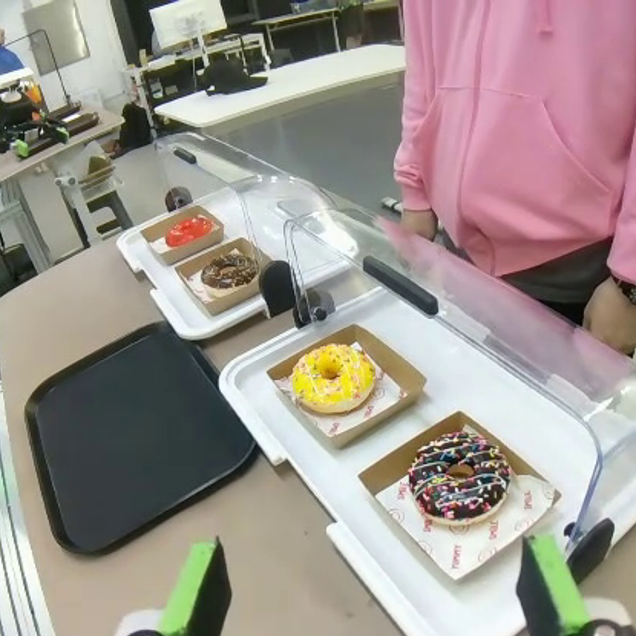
The yellow donut at [331, 379] — how wide is it in reality?
I'd put it at 9.3 cm.
Could you estimate how far the yellow donut at [331, 379] is from the camera?
The yellow donut at [331, 379] sits about 63.2 cm away.
For this image, determine the depth of the black tray at [134, 432].
Roughly 68.8 cm from the viewpoint.
